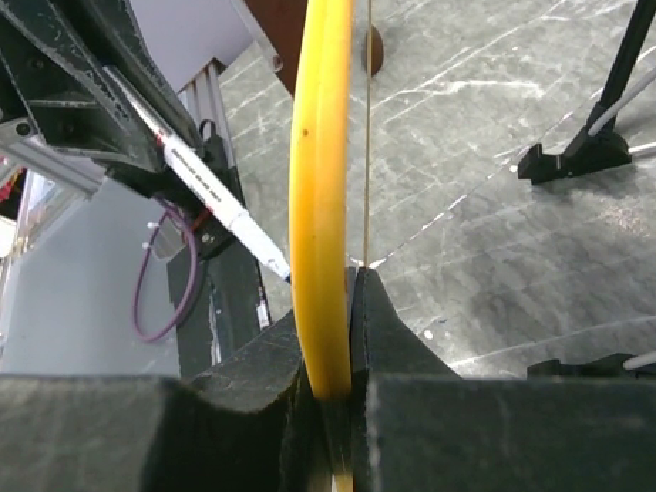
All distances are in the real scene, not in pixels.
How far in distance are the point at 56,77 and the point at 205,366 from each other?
360 mm

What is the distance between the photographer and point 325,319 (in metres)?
0.077

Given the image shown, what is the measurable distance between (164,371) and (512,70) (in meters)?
0.452

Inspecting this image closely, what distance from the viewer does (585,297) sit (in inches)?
13.49

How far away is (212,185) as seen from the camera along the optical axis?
21.0cm

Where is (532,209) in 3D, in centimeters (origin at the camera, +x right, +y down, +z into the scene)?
(14.9, -2.6, 39.5)

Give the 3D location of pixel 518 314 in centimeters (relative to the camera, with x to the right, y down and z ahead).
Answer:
(12.7, 4.6, 36.8)

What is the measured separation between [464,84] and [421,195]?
116 mm

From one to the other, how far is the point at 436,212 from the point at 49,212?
2.805 ft

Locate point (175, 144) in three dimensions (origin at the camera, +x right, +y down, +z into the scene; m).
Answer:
(-0.058, -0.039, 0.217)

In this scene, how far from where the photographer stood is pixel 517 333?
1.193 feet

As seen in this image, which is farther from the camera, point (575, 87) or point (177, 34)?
point (177, 34)

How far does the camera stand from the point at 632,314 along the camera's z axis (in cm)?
32.0

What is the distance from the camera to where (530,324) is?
14.17 inches

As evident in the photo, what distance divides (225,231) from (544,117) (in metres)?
0.359

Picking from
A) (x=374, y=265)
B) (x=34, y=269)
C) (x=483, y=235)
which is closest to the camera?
(x=483, y=235)

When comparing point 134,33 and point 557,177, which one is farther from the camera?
point 557,177

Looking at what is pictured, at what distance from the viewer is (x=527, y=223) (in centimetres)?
39.3

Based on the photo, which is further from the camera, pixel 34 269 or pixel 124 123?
pixel 34 269

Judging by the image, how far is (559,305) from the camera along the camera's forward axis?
1.154ft

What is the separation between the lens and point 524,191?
40.6 cm

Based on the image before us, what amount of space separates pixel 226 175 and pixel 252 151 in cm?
4.3

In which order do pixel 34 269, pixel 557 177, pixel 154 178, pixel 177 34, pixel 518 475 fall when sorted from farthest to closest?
pixel 34 269 > pixel 177 34 > pixel 154 178 > pixel 557 177 > pixel 518 475
